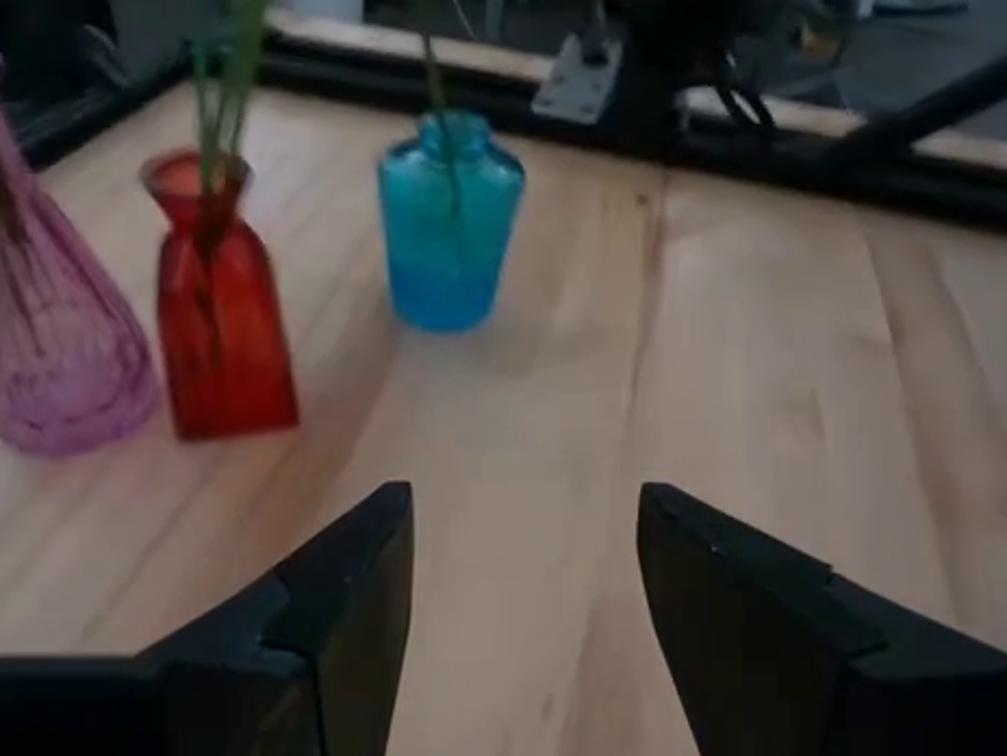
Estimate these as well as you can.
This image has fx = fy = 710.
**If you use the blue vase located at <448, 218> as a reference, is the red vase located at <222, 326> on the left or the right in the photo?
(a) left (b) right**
a

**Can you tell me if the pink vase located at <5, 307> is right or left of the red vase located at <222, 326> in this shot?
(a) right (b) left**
b

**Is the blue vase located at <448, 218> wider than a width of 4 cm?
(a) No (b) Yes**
b

